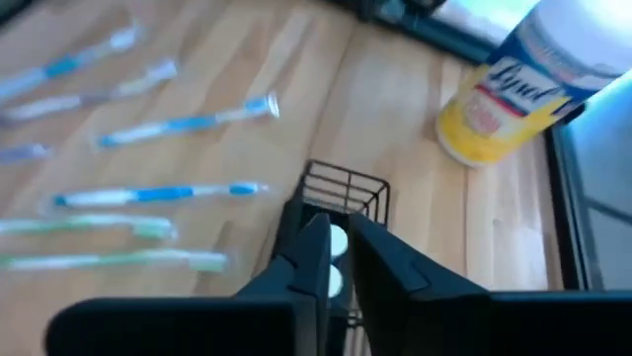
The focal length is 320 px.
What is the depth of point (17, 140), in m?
0.311
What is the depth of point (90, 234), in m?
0.288
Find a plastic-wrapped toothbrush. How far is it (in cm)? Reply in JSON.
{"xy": [260, 107], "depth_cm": 40.7}
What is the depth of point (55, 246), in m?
0.277
